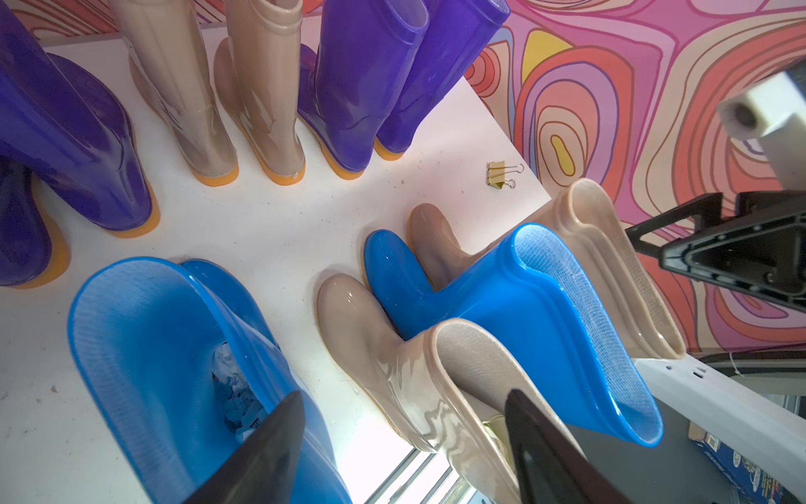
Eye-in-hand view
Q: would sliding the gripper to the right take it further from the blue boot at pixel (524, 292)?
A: No.
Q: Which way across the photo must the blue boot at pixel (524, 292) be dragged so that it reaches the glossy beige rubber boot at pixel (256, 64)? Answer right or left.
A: Left.
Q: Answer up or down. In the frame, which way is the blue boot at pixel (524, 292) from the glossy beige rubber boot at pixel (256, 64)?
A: Down.
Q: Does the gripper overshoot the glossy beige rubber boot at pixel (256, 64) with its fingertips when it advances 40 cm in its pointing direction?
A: Yes.
